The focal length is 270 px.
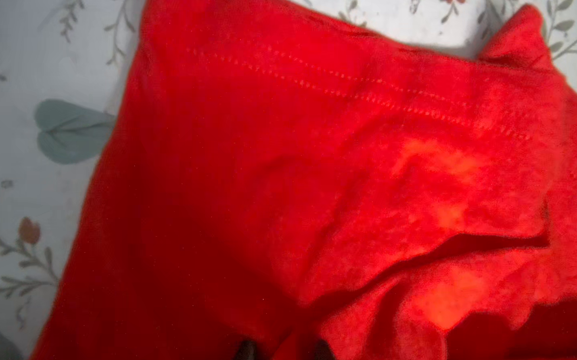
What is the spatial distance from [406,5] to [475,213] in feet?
0.26

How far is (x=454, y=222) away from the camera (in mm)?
104

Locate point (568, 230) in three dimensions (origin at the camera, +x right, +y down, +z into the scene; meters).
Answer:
(0.117, 0.020, 0.115)

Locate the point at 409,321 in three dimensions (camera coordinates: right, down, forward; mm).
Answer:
(43, 47, 94)

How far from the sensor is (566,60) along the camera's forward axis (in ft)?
0.41

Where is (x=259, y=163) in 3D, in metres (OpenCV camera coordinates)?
(-0.010, -0.005, 0.093)

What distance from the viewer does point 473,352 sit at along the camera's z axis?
0.337 feet

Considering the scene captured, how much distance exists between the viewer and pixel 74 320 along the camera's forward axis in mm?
79

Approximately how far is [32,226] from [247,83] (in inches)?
3.11

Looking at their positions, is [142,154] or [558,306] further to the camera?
[558,306]

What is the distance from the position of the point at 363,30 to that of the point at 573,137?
101 millimetres

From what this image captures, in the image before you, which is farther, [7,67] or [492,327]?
[492,327]

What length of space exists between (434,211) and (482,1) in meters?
0.08

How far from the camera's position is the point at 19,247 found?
8.0 centimetres

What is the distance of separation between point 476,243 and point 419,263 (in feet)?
0.08

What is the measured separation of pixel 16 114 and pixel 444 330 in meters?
0.16

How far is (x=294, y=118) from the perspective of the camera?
0.10m

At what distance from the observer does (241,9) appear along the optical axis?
0.299 ft

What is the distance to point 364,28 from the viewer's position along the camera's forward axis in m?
0.10

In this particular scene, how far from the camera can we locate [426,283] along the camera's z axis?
0.318ft

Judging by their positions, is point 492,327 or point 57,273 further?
point 492,327
